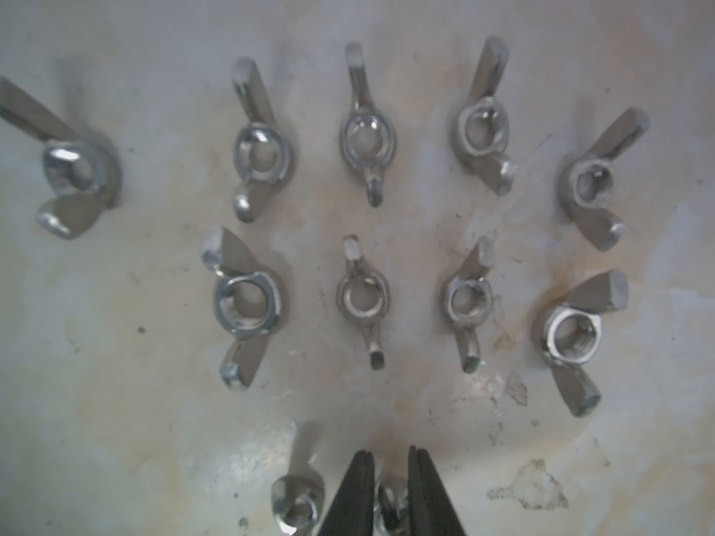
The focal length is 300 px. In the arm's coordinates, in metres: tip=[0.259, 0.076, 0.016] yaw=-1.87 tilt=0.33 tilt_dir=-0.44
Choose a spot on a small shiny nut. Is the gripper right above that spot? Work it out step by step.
Small shiny nut: at (572, 350)
Going straight down, the gripper lands at: (407, 442)
Offset right in the picture ≈ 0.051 m
Offset up in the picture ≈ 0.030 m
Picture right, in the arm's axes = (cos(yaw), sin(yaw)) = (cos(-1.87), sin(-1.87)) = (-0.295, -0.956)
Picture up, in the arm's axes = (-sin(yaw), cos(yaw)) = (0.956, -0.295)
Move = offset right · picture right + offset up · picture up = 0.051 · (-0.295, -0.956) + 0.030 · (0.956, -0.295) = (0.014, -0.058) m
Goal = tip + move = (0.259, 0.076) + (0.014, -0.058) = (0.273, 0.018) m
Length of the move = √(0.014² + (-0.058)²) = 0.060 m
Lined up (within 0.02 m)? 0.060 ≥ 0.02, so no
